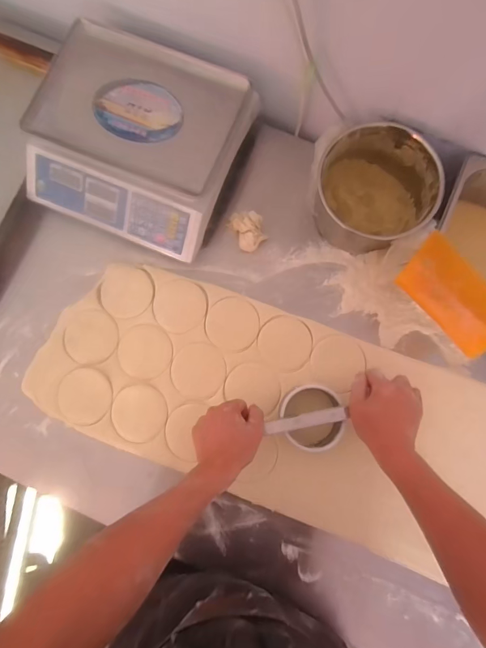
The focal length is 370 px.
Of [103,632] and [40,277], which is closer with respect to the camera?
[103,632]

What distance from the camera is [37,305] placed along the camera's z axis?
697mm

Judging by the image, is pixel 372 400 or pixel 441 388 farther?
pixel 441 388

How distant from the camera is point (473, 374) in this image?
0.65 metres

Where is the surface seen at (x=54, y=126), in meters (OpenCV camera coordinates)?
(-0.313, -0.327, 0.609)

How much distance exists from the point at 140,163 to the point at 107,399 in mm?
409

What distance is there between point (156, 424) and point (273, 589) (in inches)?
13.29

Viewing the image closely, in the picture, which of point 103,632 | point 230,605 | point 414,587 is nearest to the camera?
point 103,632

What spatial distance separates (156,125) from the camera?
2.021 ft

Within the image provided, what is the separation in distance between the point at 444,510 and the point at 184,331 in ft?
1.51

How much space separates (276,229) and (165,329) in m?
0.30

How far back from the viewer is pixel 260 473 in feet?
2.07

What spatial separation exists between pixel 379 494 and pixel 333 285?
37.8 cm

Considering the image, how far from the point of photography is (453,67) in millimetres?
574

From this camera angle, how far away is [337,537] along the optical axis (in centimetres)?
62.8

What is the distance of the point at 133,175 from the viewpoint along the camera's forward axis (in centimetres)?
61.4

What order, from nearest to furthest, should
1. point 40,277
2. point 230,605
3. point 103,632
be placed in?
point 103,632
point 230,605
point 40,277

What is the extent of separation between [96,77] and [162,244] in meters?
0.30

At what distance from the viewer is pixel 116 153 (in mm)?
612

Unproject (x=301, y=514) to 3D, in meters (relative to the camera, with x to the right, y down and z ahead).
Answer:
(0.100, 0.327, 0.631)

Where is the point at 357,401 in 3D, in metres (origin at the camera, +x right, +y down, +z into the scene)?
(0.171, 0.116, 0.551)

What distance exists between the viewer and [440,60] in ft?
1.90
